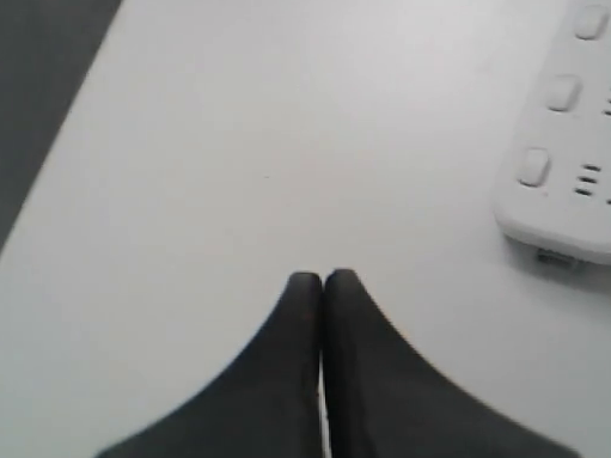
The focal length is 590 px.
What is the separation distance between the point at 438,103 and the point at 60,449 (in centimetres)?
34.1

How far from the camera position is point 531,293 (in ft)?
1.002

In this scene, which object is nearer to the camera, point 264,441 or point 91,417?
point 264,441

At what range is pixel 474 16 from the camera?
36.8cm

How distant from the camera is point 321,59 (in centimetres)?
41.4

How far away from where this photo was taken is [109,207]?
1.541 ft

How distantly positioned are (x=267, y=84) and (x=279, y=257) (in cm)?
13.5

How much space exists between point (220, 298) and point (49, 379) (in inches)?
5.93

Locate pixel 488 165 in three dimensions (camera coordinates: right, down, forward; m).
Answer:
(0.105, -0.036, 0.334)

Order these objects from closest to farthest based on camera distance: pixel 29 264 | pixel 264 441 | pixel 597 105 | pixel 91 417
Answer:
pixel 264 441
pixel 597 105
pixel 91 417
pixel 29 264

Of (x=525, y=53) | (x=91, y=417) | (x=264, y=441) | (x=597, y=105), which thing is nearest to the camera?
(x=264, y=441)

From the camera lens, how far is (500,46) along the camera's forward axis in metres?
0.353

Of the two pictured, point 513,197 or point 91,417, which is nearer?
point 513,197

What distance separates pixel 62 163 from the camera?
511 millimetres

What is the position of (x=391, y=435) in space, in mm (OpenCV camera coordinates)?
(9, 21, 63)

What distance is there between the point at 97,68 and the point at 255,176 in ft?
0.730

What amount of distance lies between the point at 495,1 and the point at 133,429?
35.9 centimetres

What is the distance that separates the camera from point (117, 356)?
0.421 metres

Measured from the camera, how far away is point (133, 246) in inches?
17.53

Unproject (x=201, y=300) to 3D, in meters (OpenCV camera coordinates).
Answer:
(-0.070, 0.048, 0.402)

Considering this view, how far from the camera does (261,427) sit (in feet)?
0.216

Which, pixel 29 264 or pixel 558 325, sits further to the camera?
pixel 29 264

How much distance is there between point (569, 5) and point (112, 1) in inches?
42.44
